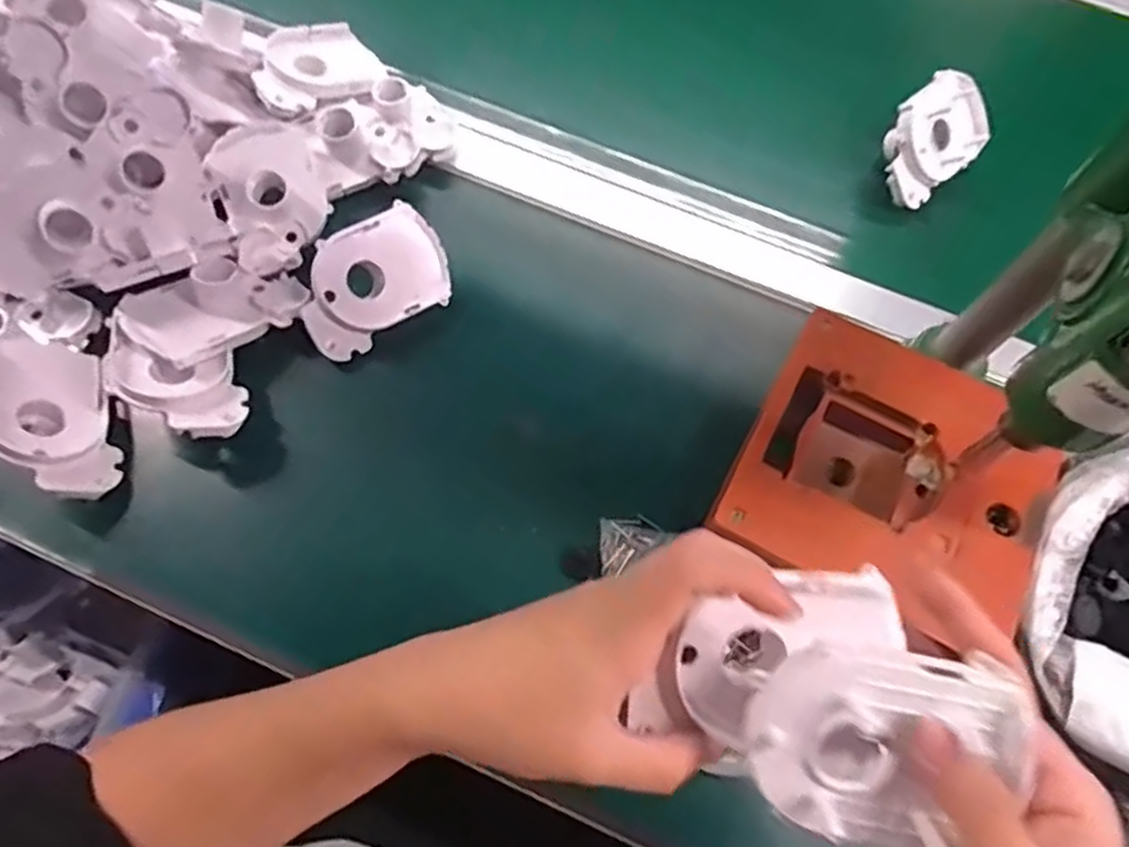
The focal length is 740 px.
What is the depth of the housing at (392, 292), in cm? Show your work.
Edge pixels: (300, 319), (441, 245)
Real size ≈ 10.4 cm
Apparent size = √((441 - 300)² + (319 - 245)²) = 159 px
Depth = focal length × real size / apparent size = 740 × 10.4 / 159 = 48.4 cm
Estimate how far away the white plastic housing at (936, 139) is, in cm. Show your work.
Edge pixels: (886, 182), (982, 95)
Real size ≈ 9.9 cm
Apparent size = √((982 - 886)² + (182 - 95)²) = 130 px
Depth = focal length × real size / apparent size = 740 × 9.9 / 130 = 56.4 cm
